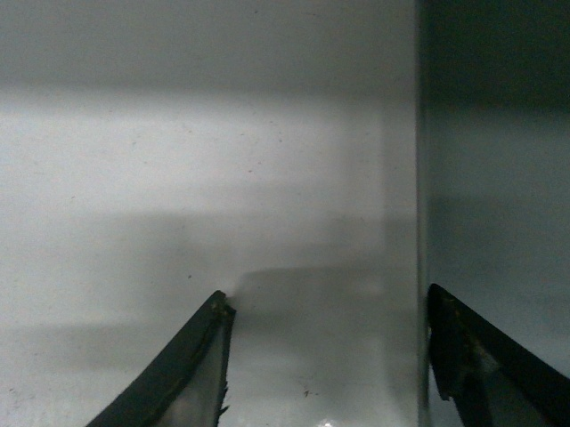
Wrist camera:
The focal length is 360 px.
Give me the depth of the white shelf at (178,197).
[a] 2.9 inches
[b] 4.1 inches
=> b
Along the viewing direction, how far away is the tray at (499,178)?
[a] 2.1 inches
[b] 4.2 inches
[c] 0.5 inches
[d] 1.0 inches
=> b
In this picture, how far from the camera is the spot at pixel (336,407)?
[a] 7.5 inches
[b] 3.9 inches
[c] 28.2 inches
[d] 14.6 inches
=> b
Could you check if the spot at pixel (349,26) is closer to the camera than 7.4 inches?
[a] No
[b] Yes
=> b
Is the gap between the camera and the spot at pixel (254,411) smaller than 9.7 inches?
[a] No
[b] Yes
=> b
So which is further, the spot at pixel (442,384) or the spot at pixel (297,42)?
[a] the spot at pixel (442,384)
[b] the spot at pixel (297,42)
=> b
